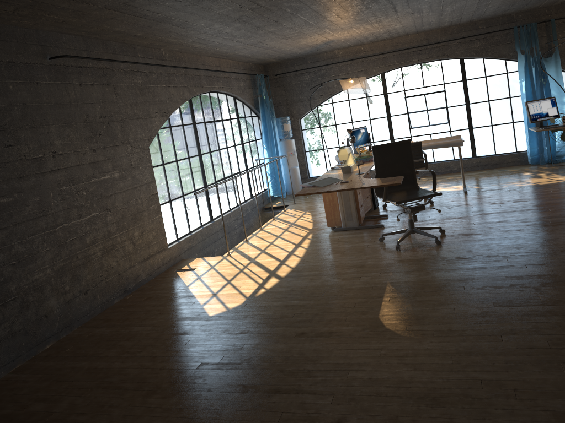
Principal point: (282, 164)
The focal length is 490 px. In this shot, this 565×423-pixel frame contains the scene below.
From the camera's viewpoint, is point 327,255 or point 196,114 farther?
point 196,114

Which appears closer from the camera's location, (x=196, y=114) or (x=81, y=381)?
(x=81, y=381)

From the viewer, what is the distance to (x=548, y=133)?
786 cm

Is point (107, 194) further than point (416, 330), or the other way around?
point (107, 194)

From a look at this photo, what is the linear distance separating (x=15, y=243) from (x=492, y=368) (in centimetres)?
329

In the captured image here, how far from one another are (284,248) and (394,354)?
2.77 metres

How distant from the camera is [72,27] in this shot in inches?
165

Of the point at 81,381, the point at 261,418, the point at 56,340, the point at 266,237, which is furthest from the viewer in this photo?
the point at 266,237

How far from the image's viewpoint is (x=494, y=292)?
3.42 metres

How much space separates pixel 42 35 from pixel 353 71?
5.86 meters

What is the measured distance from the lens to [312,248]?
5.29 meters

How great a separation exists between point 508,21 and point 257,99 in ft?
14.5

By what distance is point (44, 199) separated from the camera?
393 centimetres

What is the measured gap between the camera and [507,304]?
3.20 meters

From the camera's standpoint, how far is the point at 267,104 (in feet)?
28.5

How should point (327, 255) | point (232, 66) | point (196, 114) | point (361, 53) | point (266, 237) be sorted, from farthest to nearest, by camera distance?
point (196, 114)
point (361, 53)
point (232, 66)
point (266, 237)
point (327, 255)

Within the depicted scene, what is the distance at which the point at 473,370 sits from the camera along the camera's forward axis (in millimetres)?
2517

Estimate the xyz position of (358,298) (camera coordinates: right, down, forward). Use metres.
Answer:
(0.58, 1.02, 3.72)

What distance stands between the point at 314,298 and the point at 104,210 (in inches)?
84.9

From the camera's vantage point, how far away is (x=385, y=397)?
2.41 m

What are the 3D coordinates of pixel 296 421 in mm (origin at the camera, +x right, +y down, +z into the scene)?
(65, 1240, 2343)

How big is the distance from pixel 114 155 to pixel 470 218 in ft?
12.7

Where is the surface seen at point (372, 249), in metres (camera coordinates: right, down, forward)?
(0.90, 0.86, 4.91)
